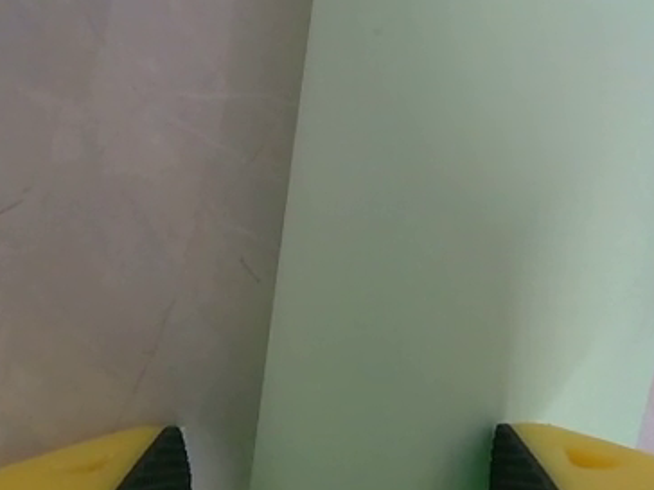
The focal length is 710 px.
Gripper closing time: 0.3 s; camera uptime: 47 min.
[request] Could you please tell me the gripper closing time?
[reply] The gripper closing time is 0.3 s.
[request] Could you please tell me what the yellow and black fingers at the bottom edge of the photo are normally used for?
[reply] Gripping and holding objects.
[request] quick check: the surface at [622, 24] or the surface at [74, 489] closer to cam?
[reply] surface at [74, 489]
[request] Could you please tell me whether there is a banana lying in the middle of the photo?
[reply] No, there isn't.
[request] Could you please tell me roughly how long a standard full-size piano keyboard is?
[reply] A standard full-size piano keyboard is roughly 1.2 metres long.
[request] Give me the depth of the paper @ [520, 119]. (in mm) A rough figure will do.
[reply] 101
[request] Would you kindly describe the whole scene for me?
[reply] This is a close-up view of a smooth, pale green, flat-looking item beside a scuffed greyish-beige surface. Two yellow gripper fingers with black ridged tips reach in from the lower left and lower right corners.
